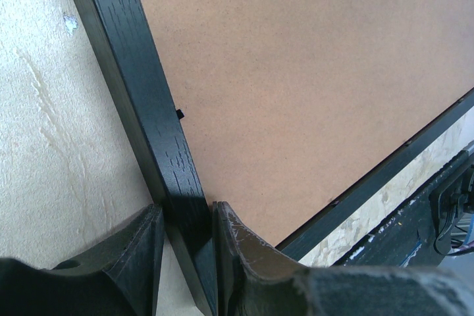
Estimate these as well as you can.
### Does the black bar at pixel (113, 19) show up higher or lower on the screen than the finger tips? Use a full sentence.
In the shot, the black bar at pixel (113, 19) appears higher than the finger tips.

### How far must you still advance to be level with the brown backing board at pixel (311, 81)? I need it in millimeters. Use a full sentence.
The along-axis distance from the fingertips to the brown backing board at pixel (311, 81) works out to 80 mm.

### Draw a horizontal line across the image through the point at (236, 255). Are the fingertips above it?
Yes.

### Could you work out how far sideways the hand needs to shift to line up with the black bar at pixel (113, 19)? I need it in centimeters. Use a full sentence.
Compared with the fingertips, the black bar at pixel (113, 19) sits off to the side by 3 cm to the left.

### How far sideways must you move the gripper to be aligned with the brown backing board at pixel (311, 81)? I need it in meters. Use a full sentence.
Taken left-right from the claw, the brown backing board at pixel (311, 81) is located 0.08 m to the right.

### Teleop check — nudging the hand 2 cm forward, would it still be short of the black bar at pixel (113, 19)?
yes

